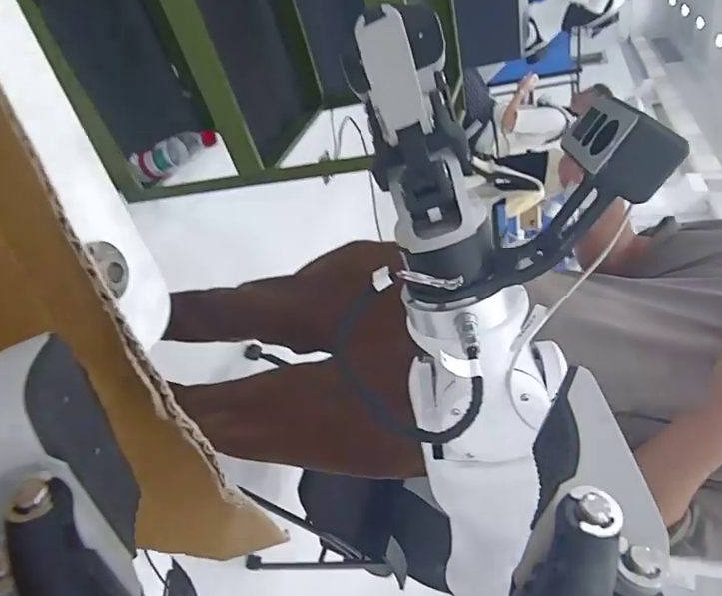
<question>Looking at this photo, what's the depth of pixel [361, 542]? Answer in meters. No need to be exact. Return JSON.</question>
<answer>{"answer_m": 1.26}</answer>
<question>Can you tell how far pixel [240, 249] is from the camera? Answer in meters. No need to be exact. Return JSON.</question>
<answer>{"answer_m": 1.59}</answer>
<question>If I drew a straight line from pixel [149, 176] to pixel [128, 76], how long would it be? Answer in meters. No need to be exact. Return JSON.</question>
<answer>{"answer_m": 0.22}</answer>
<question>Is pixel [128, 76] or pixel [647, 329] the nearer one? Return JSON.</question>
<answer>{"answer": "pixel [647, 329]"}</answer>
